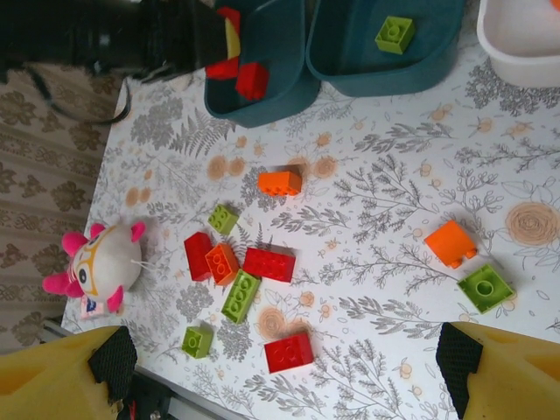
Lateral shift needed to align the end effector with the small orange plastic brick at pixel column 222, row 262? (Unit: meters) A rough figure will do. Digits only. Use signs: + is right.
-0.08
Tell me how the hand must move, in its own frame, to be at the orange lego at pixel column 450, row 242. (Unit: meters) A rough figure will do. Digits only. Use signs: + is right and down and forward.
(0.15, 0.08, 0.19)
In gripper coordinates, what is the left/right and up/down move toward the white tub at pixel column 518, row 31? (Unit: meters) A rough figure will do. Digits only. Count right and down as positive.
(0.24, -0.09)
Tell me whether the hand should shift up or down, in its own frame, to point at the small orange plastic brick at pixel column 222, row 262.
down
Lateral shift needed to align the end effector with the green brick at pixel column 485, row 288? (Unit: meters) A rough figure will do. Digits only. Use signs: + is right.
0.17
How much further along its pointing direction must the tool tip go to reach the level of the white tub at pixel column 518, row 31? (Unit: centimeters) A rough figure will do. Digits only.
31
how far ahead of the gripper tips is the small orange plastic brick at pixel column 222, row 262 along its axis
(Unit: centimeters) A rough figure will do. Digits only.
32
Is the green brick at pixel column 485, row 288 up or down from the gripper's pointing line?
down
